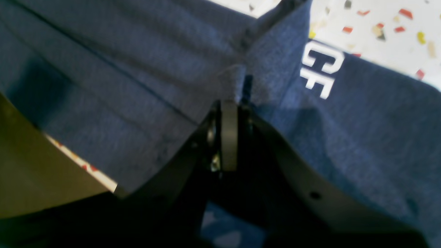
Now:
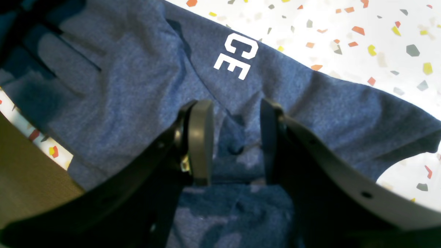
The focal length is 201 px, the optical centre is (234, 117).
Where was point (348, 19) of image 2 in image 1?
[394, 1]
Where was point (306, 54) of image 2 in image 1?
[342, 41]
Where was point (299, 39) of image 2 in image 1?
[335, 23]
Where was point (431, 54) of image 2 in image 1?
out of view
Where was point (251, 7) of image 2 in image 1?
out of view
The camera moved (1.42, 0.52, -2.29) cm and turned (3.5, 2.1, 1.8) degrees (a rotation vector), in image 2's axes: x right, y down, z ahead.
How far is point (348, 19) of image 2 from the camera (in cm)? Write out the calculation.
In image 1: (394, 1)
Lens distortion: small
Corrected for the turn = (394, 1) rotated by (-3.5, -2.1, -1.8) degrees = (374, 15)
Disparity in x = 374 - 348 = 26 px
Pixels from centre = 374 - 234 = 140 px
Depth = (focal length * move right - pixels from centre * move ahead) / disparity = (201 * 1.42 - 140 * (-2.29)) / 26 = (285.42 - (-320.6)) / 26 = 606.02 / 26 = 23.3 cm
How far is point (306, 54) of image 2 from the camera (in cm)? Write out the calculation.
In image 1: (342, 41)
Lens distortion: small
Corrected for the turn = (342, 41) rotated by (-3.5, -2.1, -1.8) degrees = (328, 53)
Disparity in x = 328 - 306 = 22 px
Pixels from centre = 328 - 234 = 94 px
Depth = (focal length * move right - pixels from centre * move ahead) / disparity = (201 * 1.42 - 94 * (-2.29)) / 22 = (285.42 - (-215.26)) / 22 = 500.68 / 22 = 22.8 cm
